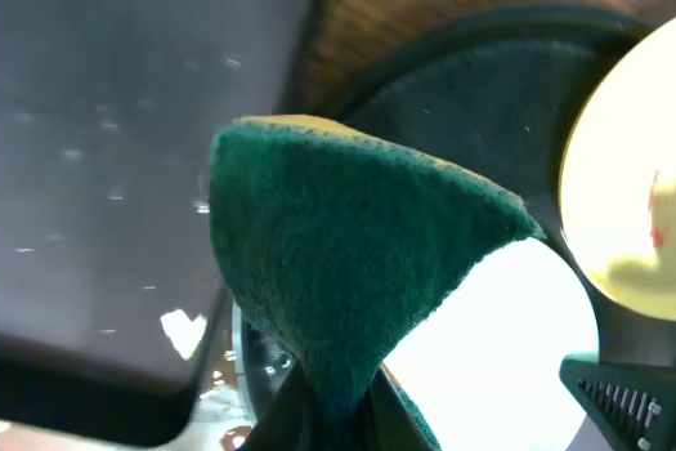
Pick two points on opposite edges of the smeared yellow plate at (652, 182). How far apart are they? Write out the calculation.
True size ≈ 17.3 cm
Edges: (652, 34), (652, 316)
Size in pixels = 316 − 34 = 282 px
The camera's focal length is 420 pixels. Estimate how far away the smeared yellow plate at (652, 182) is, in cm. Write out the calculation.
Depth = focal length × true size ÷ size in pixels = 420 × 17.3 ÷ 282 = 25.8 cm
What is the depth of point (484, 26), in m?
0.231
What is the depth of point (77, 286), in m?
0.231
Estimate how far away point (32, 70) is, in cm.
21.2
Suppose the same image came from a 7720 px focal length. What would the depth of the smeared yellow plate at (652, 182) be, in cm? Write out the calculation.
Depth = focal length × true size ÷ size in pixels = 7720 × 17.3 ÷ 282 = 473.6 cm
